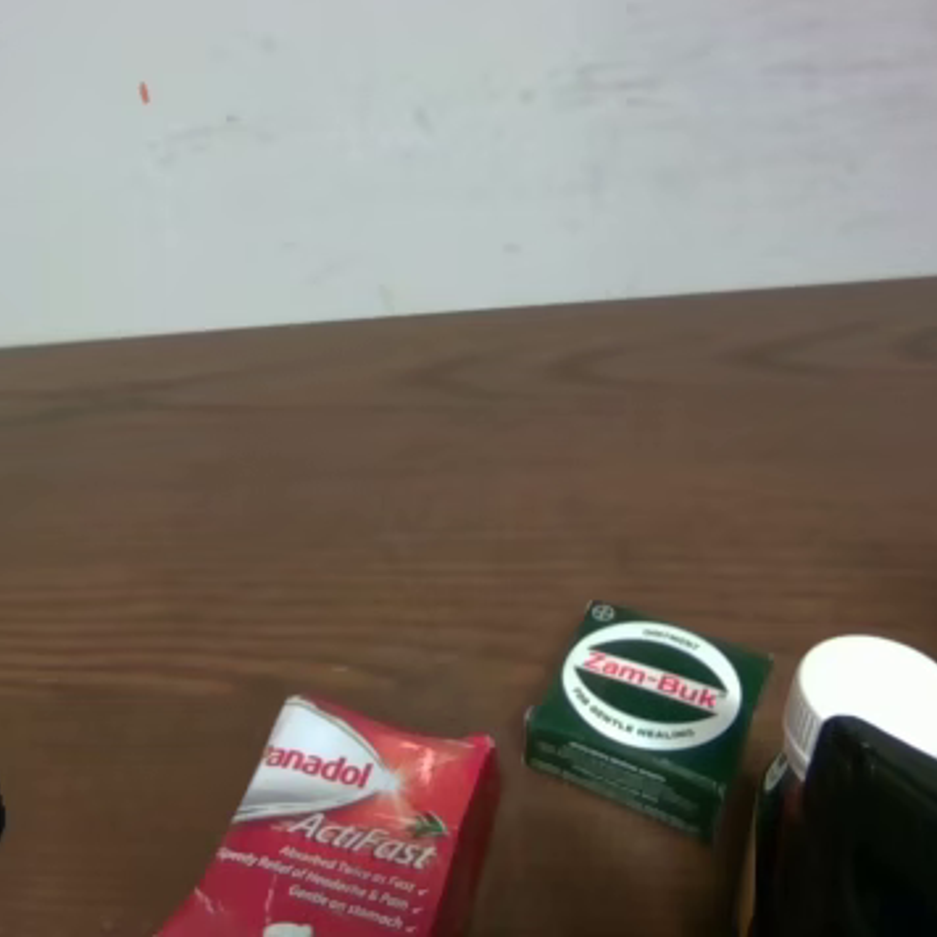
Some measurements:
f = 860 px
**What's the minimum gripper opening that fits around the green Zam-Buk box at x=640, y=722? Round it. Tell me briefly.**
Around 6 cm, I'd say.

**Which is at a greater distance from the camera, the white cap at x=867, y=677 or the green Zam-Buk box at x=640, y=722? Answer in a sentence.**
The green Zam-Buk box is more distant.

**Guess how far the red Panadol packet at x=354, y=846 is from the lens. Round it. Answer in a sentence.**
I'd say 23 cm.

